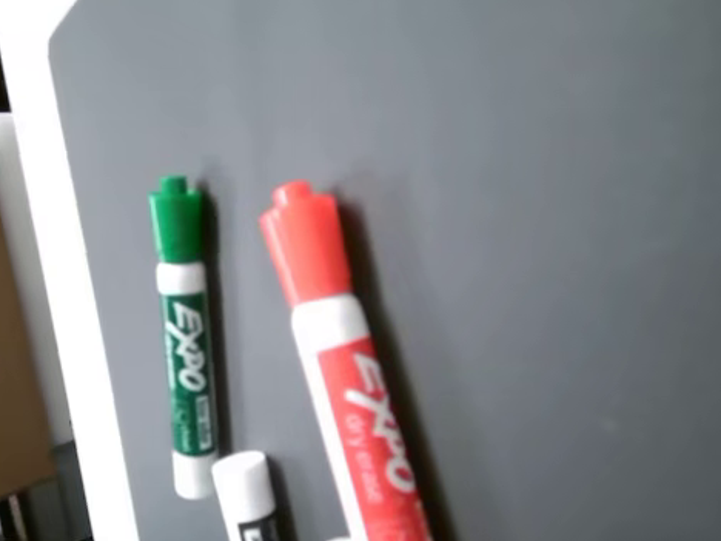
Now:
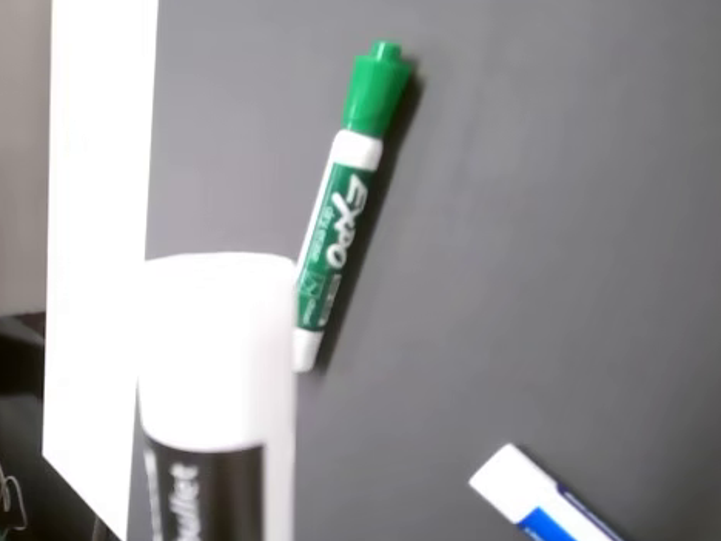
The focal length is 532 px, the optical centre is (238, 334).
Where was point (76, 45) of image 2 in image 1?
[42, 210]
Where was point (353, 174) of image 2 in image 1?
[175, 302]
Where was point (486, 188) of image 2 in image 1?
[277, 297]
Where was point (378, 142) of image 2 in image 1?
[196, 265]
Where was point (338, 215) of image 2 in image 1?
[176, 341]
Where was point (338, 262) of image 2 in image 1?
[195, 385]
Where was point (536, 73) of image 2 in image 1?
[275, 179]
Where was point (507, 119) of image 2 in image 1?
hidden
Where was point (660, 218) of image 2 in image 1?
[402, 311]
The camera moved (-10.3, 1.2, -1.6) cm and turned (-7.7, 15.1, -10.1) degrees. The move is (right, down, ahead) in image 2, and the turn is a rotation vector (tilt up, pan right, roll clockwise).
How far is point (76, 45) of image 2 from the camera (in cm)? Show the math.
Same point in image 1: (42, 210)
Lens distortion: small
With the camera's turn undone = (42, 210) rotated by (7.7, -15.1, 10.1) degrees = (-115, 53)
Shift in x = -115 − 76 = -191 px
Pixels from centre = -115 − 238 = -353 px
Depth = (focal length × move right − pixels from centre × move ahead) ÷ shift = (532 × (-10.3) − (-353) × (-1.6)) ÷ (-191) = (-5479.6 − 564.8) ÷ (-191) = -6044.4 ÷ (-191) = 31.6 cm
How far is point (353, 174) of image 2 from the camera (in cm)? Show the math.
Same point in image 1: (175, 302)
Lens distortion: small
With the camera's turn undone = (175, 302) rotated by (7.7, -15.1, 10.1) degrees = (37, 200)
Shift in x = 37 − 353 = -316 px
Pixels from centre = 37 − 238 = -201 px
Depth = (focal length × move right − pixels from centre × move ahead) ÷ shift = (532 × (-10.3) − (-201) × (-1.6)) ÷ (-316) = (-5479.6 − 321.6) ÷ (-316) = -5801.2 ÷ (-316) = 18.4 cm
